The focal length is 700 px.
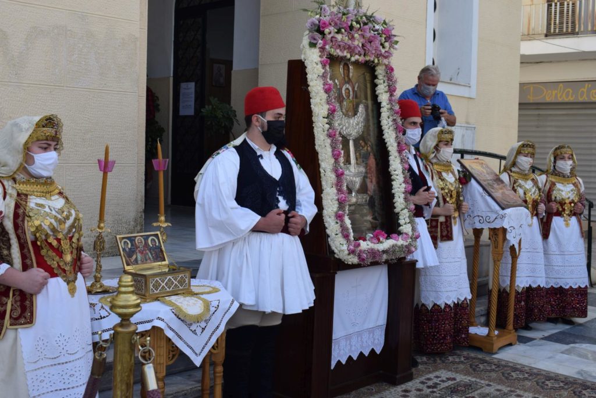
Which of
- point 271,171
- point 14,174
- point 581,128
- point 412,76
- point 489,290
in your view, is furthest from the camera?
point 581,128

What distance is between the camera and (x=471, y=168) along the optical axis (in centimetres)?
636

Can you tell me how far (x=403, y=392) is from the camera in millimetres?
5008

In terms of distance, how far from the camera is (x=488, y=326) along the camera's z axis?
7082 millimetres

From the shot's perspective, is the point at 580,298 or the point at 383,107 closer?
the point at 383,107

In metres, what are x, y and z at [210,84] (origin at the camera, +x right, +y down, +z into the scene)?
(-1.35, -1.78, 10.76)

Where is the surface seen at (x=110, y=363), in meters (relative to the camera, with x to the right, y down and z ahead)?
(-1.10, 0.96, 4.07)

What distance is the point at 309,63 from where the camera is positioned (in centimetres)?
444

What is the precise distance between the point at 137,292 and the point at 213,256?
0.71m

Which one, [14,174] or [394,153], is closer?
[14,174]

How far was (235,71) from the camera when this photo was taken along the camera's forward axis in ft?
30.8

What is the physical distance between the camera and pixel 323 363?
4555 mm

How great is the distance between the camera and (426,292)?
19.5 feet

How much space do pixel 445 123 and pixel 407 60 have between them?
2894mm

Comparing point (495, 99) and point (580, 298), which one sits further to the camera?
point (495, 99)

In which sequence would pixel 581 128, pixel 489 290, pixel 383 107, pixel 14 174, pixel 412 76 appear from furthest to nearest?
pixel 581 128 > pixel 412 76 > pixel 489 290 > pixel 383 107 > pixel 14 174

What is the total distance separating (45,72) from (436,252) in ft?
11.8

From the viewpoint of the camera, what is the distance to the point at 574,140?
1758cm

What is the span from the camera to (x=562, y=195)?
23.8ft

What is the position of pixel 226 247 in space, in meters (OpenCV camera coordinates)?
(-0.41, 0.28, 3.99)

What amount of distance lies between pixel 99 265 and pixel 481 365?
11.7 ft

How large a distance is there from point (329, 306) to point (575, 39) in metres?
14.6

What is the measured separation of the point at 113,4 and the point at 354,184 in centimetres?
290
